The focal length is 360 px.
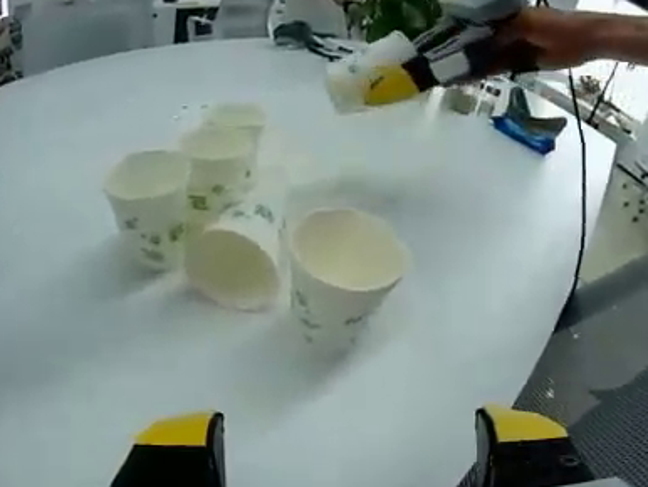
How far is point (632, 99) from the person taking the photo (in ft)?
8.174

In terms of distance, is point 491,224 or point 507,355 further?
point 491,224

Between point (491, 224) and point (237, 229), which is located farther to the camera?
point (491, 224)

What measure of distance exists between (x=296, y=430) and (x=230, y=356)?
2.80 inches

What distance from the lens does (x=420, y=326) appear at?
0.292 meters

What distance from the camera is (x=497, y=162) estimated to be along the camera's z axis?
618 millimetres

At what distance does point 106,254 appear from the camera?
11.27 inches

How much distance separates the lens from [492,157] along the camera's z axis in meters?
0.635

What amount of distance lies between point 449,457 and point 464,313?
0.144 meters

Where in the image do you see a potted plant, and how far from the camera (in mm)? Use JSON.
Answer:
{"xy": [403, 7], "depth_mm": 682}

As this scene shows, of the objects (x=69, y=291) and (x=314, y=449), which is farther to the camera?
(x=69, y=291)

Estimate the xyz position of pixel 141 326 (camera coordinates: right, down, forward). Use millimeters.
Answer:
(-141, 63, 243)

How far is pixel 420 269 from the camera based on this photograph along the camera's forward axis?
34.7cm

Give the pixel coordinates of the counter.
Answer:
(22, 318)

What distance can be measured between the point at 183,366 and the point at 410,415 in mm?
165

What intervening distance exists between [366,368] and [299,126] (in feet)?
1.379

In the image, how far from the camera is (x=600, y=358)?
276 millimetres

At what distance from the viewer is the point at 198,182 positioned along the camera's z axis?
28.5 centimetres

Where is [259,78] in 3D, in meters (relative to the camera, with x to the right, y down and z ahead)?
(-0.151, -0.374, 0.736)
